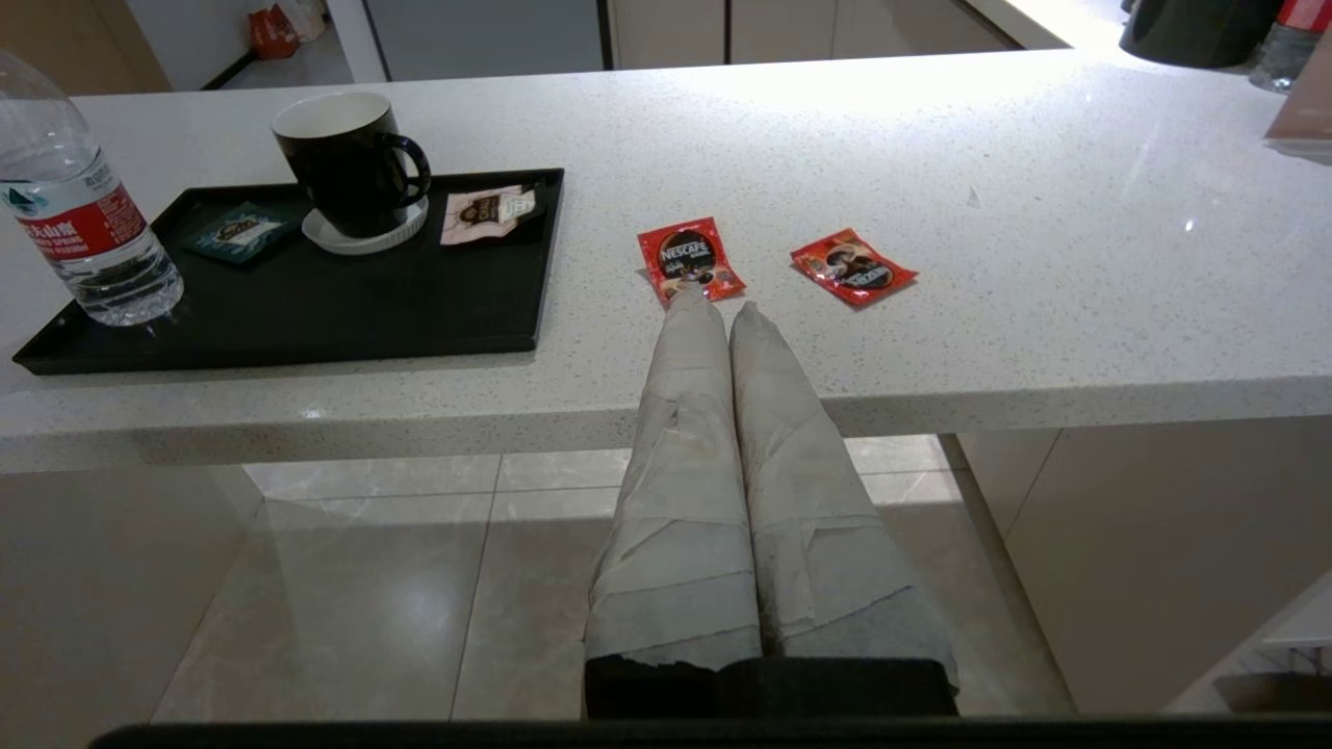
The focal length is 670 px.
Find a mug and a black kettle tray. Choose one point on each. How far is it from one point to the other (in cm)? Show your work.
Mug: at (344, 147), depth ≈ 50.4 cm
Black kettle tray: at (307, 305), depth ≈ 50.7 cm
Offset in the image plane ≈ 12.3 cm
Depth offset = 50.7 - 50.4 = 0.3 cm
Total distance = √(offset in the image plane² + depth offset²) = √(12.3² + 0.3²) = 12.3 cm
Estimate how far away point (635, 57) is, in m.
2.00
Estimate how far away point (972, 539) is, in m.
1.31
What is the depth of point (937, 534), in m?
1.33
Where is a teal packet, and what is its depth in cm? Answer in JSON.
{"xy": [252, 227], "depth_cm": 57.8}
